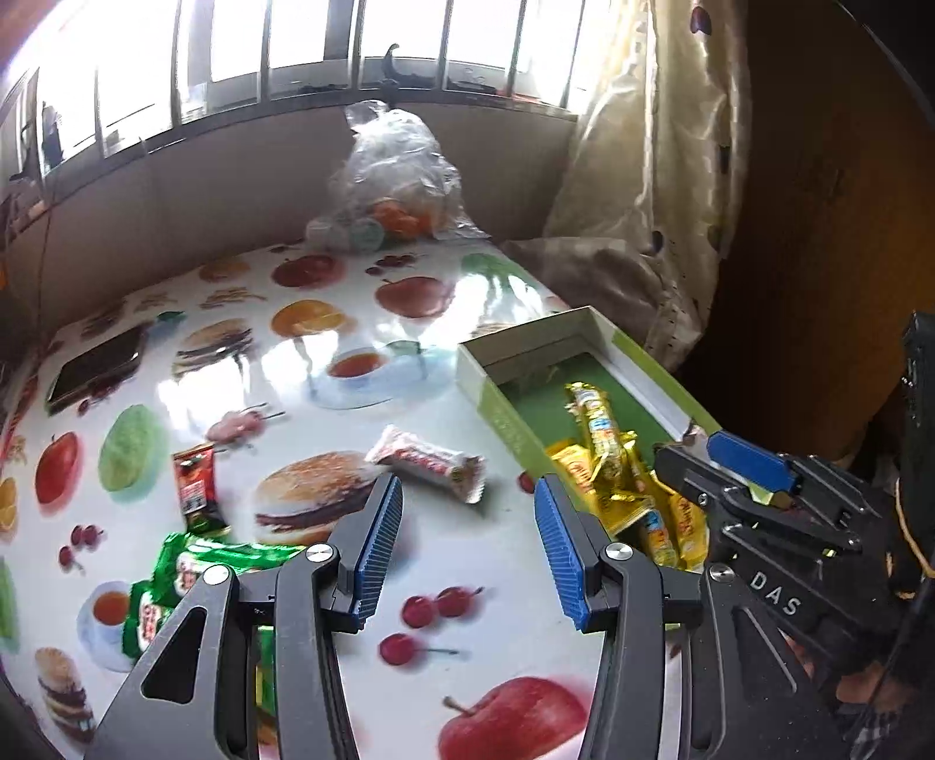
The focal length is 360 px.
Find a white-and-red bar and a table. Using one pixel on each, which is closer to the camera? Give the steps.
White-and-red bar: at (430, 462), depth ≈ 21.7 cm
Table: at (467, 555), depth ≈ 19.6 cm
Depths: 19.6 < 21.7
Answer: table
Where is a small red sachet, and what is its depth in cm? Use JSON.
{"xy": [196, 489], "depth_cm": 17.9}
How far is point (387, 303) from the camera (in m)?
0.36
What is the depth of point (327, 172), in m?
0.44
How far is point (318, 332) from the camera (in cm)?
31.6
